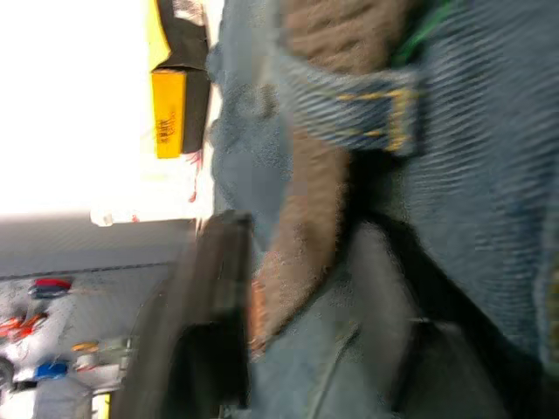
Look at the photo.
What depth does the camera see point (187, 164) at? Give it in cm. Approx. 62.5 centimetres.
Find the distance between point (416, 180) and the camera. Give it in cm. Approx. 7.0 centimetres.
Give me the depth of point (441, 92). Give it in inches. Approx. 2.3 inches.
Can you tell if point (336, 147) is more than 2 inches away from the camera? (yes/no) Yes.
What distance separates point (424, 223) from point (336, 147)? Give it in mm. Approx. 25 millimetres.
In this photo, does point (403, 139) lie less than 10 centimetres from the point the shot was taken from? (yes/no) Yes.
